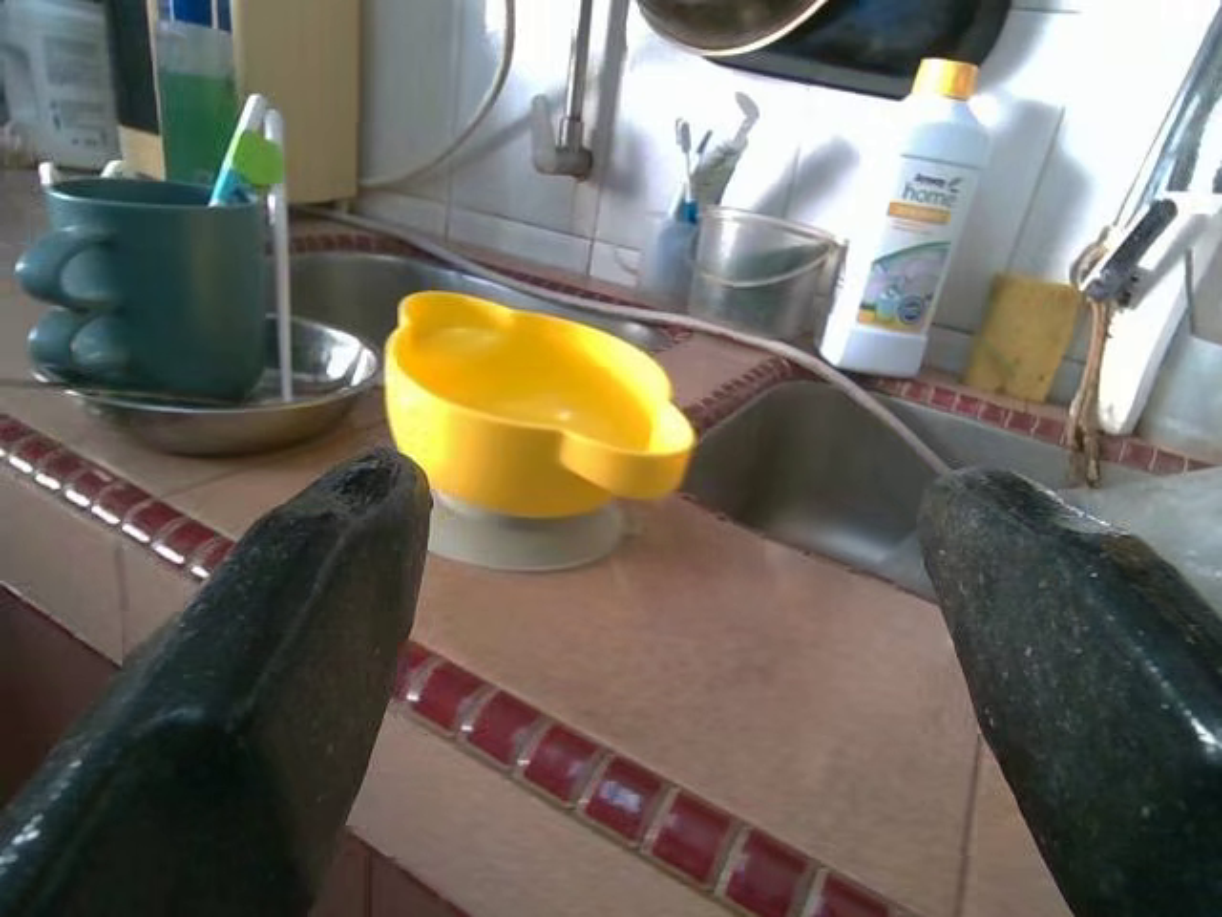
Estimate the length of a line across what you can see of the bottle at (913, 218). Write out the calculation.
Actual size ≈ 6.6 cm
Edges: (874, 206), (959, 233)
Size in the image = √((959 − 874)² + (233 − 206)²) = 89 px
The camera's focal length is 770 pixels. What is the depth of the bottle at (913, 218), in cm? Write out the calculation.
Distance from the camera = focal length × actual size ÷ size in the image = 770 × 6.6 ÷ 89 = 57.1 cm
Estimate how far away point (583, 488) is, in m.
0.26
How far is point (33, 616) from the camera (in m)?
0.35
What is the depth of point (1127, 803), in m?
0.06
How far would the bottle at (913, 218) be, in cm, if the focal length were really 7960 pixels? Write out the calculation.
Distance from the camera = focal length × actual size ÷ size in the image = 7960 × 6.6 ÷ 89 = 590.3 cm
